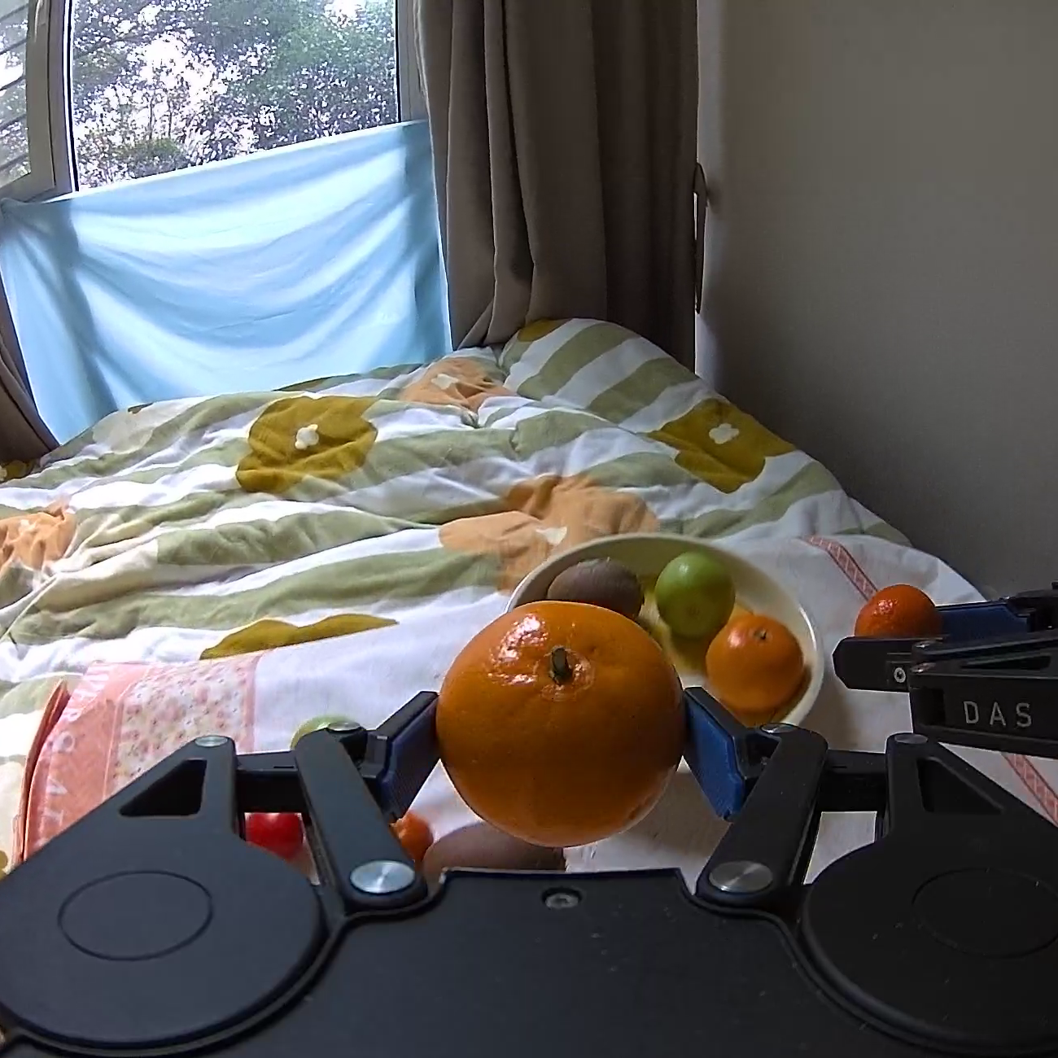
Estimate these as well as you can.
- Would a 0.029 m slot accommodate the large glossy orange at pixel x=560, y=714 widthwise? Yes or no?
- No.
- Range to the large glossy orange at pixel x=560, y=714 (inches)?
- Approx. 4.7 in.
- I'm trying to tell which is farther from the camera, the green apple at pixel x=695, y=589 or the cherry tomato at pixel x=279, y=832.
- The green apple.
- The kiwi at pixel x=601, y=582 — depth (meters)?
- Approx. 0.386 m.
